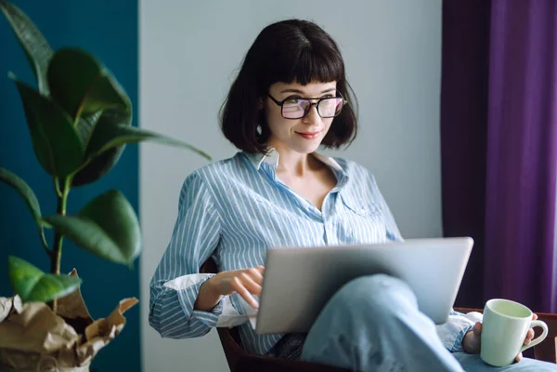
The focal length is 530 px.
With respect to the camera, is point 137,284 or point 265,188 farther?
point 137,284

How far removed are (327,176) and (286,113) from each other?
12.4 inches

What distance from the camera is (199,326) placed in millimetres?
1238

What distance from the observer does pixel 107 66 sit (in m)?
1.56

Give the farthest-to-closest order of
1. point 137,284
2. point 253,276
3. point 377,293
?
point 137,284
point 253,276
point 377,293

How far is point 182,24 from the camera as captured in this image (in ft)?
6.12

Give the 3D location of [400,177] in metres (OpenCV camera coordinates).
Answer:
(0.44, -0.03, 1.92)

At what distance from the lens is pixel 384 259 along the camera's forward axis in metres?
0.98

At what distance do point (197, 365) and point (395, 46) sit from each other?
1.39 m

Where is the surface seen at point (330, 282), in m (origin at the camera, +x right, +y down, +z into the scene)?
(0.10, 0.18, 1.00)

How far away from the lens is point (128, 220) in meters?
0.80

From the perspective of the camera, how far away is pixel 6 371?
0.83 meters

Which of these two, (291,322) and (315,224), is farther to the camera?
(315,224)

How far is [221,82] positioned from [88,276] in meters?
0.81

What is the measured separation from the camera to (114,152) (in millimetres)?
913

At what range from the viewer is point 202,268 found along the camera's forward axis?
1363 mm

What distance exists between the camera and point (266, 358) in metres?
1.04

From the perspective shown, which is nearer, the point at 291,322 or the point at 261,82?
the point at 291,322

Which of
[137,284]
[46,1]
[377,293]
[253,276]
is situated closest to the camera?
[377,293]

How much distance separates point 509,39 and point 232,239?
0.95 m

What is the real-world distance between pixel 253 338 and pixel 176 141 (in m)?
0.65

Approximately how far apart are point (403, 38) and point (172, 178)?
3.13 ft

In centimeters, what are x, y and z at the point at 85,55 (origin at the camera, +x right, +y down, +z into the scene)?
(-28, -19, 77)
